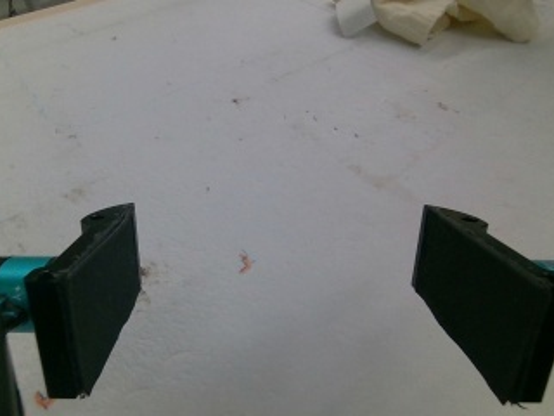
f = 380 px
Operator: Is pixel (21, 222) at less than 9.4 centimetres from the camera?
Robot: no
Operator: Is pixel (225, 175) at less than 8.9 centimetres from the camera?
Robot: no
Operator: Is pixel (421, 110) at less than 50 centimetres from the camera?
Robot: yes
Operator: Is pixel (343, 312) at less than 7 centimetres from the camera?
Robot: no
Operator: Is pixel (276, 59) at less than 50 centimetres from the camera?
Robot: yes
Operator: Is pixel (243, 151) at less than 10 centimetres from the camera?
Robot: no
